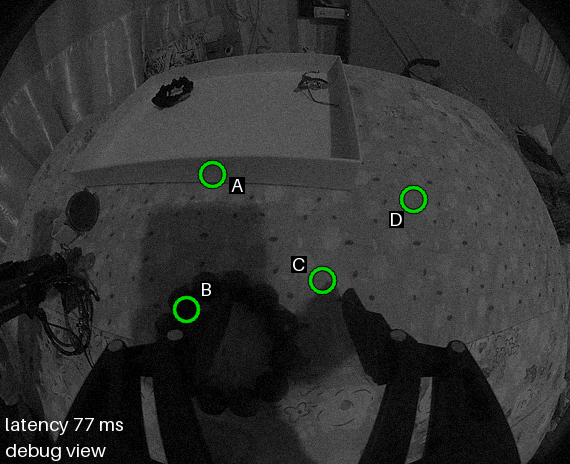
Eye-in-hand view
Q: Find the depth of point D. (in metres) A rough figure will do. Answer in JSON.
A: {"value_m": 0.16}
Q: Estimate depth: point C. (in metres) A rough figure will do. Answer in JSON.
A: {"value_m": 0.14}
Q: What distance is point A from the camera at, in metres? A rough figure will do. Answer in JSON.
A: {"value_m": 0.17}
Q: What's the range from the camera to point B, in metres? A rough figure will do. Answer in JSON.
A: {"value_m": 0.12}
